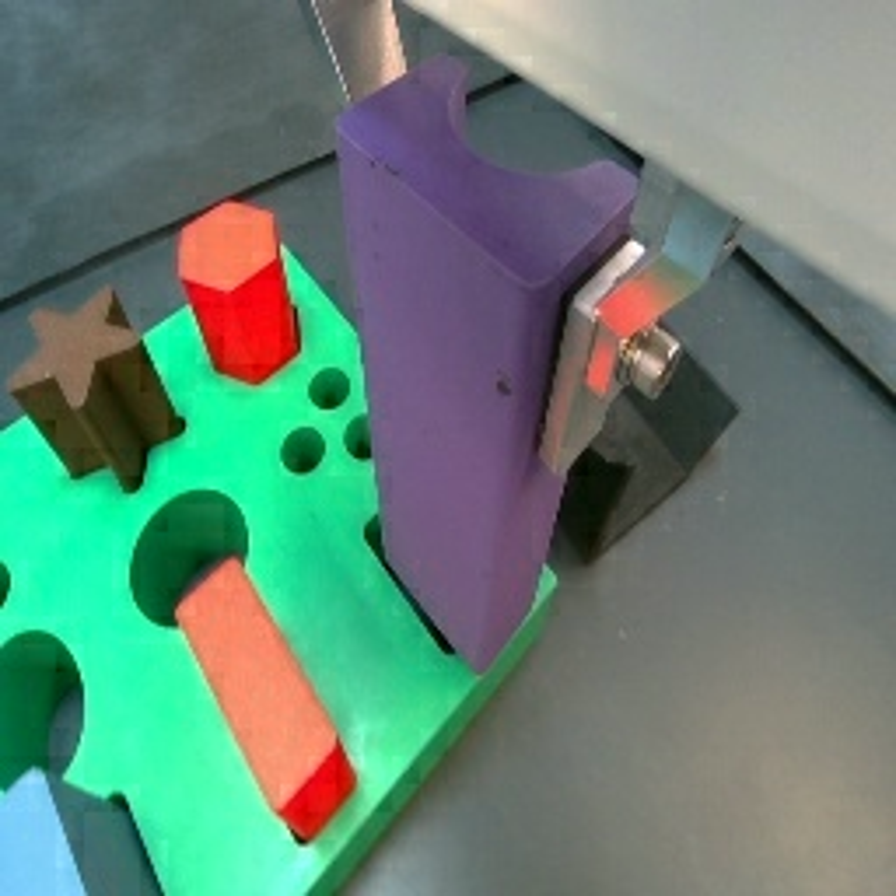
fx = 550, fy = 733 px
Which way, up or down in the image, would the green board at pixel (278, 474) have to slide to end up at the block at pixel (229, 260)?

up

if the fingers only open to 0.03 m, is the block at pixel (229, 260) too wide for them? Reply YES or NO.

YES

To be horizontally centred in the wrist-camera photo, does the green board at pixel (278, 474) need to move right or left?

right

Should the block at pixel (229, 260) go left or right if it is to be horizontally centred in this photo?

right

